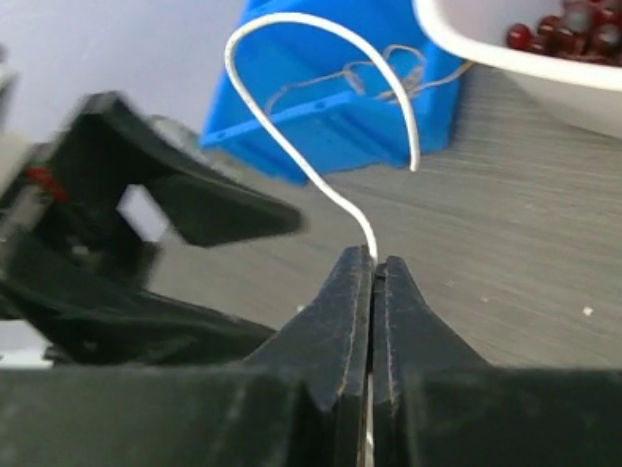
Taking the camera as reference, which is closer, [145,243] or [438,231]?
[145,243]

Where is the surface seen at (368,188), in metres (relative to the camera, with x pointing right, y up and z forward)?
(0.056, 0.043, 0.588)

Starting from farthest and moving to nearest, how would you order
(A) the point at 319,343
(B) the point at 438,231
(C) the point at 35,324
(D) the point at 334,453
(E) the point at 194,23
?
(E) the point at 194,23 > (B) the point at 438,231 > (C) the point at 35,324 > (A) the point at 319,343 > (D) the point at 334,453

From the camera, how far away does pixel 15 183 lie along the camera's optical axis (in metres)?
0.287

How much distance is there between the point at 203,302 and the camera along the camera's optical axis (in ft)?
2.333

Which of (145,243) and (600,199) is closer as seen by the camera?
(145,243)

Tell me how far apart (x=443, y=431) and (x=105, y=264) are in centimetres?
30.5

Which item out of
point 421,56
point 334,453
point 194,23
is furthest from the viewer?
point 194,23

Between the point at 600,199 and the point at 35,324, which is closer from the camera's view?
the point at 35,324

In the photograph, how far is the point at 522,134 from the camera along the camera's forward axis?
481 millimetres

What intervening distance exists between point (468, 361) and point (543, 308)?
0.364 m

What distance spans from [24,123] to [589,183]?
65.7 cm

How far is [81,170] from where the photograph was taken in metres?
0.308

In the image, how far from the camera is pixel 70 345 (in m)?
0.278

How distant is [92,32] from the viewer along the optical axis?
797 millimetres

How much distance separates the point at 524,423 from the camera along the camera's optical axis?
33mm

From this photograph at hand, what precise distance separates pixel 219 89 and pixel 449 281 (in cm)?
31.0

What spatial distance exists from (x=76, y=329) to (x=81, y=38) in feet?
2.025

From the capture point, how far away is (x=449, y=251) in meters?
0.492

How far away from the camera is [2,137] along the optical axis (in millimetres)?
283

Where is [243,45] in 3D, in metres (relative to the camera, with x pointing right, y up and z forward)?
(-0.070, 0.197, 0.650)

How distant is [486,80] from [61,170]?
1.217 ft

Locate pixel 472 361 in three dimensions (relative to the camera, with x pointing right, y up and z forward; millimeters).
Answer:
(22, -17, 84)
